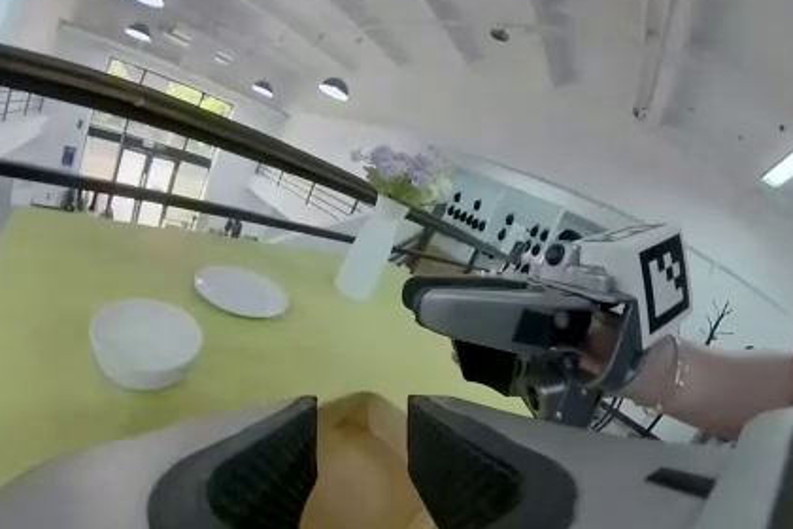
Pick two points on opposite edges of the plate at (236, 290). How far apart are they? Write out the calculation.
Real size ≈ 15.1 cm
Opposite edges: (197, 274), (285, 309)
Size in pixels = sqrt((285 - 197)^2 + (309 - 274)^2) = 95 px
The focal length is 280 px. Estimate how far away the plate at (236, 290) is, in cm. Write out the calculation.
Depth = focal length * real size / size in pixels = 280 * 15.1 / 95 = 44.5 cm
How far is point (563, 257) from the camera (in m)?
0.186
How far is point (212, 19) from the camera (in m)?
3.627
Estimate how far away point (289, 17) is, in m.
3.770
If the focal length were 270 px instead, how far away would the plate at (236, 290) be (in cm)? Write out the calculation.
Depth = focal length * real size / size in pixels = 270 * 15.1 / 95 = 42.9 cm
